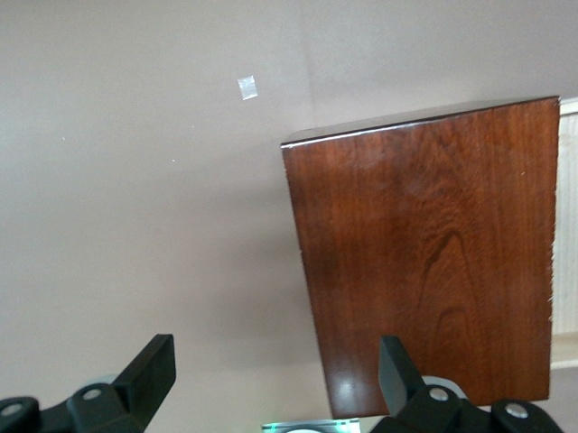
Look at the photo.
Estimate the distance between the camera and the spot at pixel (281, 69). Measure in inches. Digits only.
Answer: 20.1
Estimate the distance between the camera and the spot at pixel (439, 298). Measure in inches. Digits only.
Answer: 14.7
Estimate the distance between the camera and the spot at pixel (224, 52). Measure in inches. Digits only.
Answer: 20.0
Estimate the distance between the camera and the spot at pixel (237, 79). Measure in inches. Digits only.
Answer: 20.4
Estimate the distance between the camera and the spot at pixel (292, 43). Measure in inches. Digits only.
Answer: 19.7
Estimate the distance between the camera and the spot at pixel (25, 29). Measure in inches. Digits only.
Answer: 20.4
